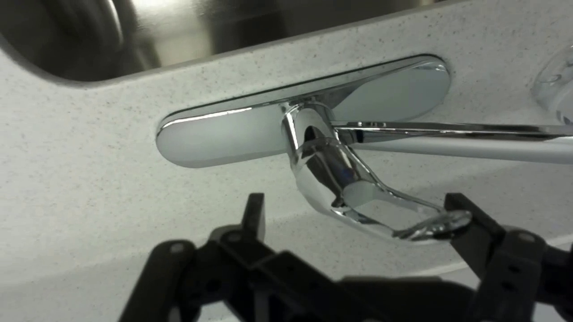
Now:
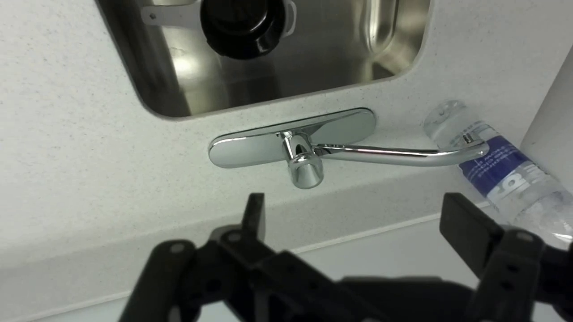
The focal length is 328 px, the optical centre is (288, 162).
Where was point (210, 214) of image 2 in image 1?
[184, 235]
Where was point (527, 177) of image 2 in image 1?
out of view
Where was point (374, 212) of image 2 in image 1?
hidden
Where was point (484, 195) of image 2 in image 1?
out of view
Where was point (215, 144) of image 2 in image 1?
[163, 127]
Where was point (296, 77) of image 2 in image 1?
[309, 15]
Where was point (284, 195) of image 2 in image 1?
[295, 205]
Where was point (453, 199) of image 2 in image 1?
on the gripper
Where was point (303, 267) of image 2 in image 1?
on the gripper
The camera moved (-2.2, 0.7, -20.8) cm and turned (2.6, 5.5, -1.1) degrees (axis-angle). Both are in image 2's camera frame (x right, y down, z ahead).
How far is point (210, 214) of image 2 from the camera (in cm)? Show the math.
Match in image 1: (184, 235)
Lens distortion: small
Without the rotation = (184, 235) rotated by (-2.6, -5.5, 1.1) degrees = (145, 251)
Disparity in x = 145 - 210 = -65 px
Pixels from centre = 145 - 288 = -143 px
Depth = (focal length · move right - pixels from centre · move ahead) / disparity = (328 · (-2.2) - (-143) · (-20.8)) / (-65) = (-721.6 - 2974.4) / (-65) = -3696 / (-65) = 56.9 cm
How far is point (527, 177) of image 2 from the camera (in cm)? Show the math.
Match in image 1: out of view, so can't triangulate
Depth by eye ≈ 42.8 cm
